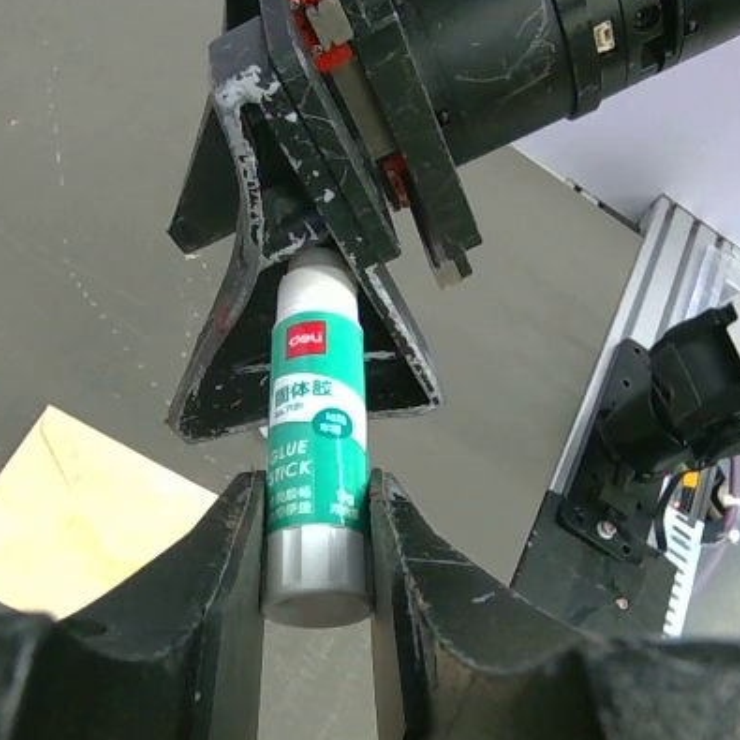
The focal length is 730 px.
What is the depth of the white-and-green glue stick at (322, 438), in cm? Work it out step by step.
Real size ≈ 1.9 cm
Edges: (268, 438), (368, 438)
Size in the image = 368 - 268 = 100 px
Distance from the camera = focal length × real size / size in the image = 730 × 1.9 / 100 = 13.9 cm
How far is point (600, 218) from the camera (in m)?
0.710
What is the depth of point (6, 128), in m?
0.528
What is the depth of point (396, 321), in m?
0.164
